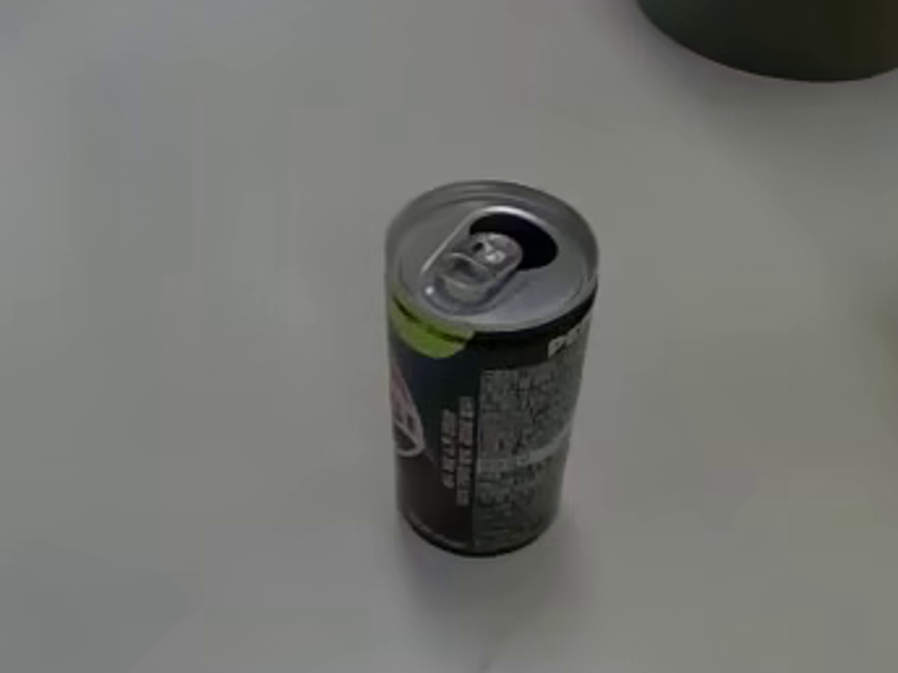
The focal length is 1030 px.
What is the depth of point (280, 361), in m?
0.352
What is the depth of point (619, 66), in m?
0.479
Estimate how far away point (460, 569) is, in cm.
30.7
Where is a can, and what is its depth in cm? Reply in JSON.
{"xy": [489, 316], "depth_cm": 23.8}
